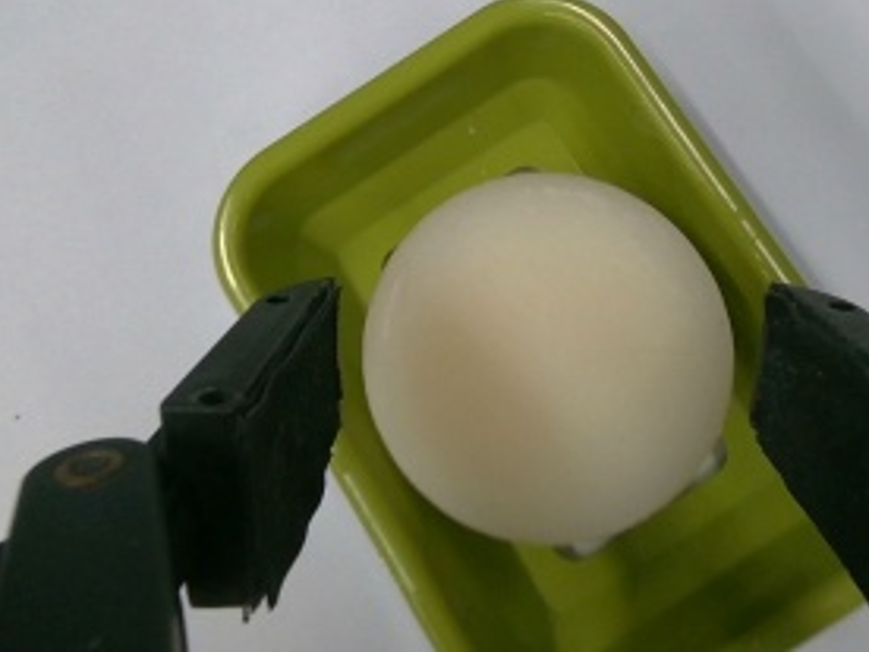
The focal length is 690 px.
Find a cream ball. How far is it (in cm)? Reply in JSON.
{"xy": [549, 344], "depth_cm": 11.7}
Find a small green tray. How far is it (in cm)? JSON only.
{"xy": [530, 92], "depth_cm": 15.4}
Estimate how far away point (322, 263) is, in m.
0.155
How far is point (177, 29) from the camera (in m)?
0.179
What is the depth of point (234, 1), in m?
0.179
